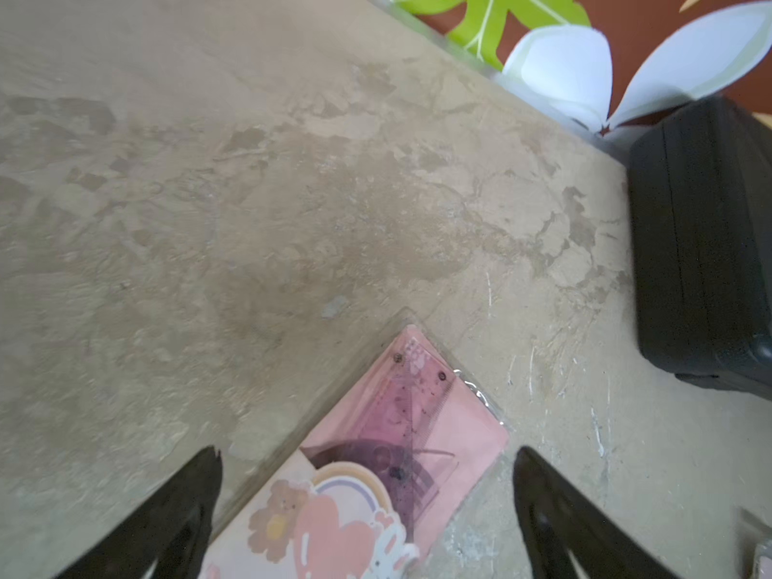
**Question:** How far does the TCP still need to travel forward to reach the level of the rainbow pouch at 453,451 in m? Use a full sentence.
**Answer:** The rainbow pouch at 453,451 lies ahead of the gripper tips, along the gripper axis, by 0.052 m.

**Question:** Looking at the image, how far left or right of the fingertips is the rainbow pouch at 453,451 in m? Use a full sentence.
**Answer:** The left/right displacement of the rainbow pouch at 453,451 relative to the tool tip is 0.043 m right.

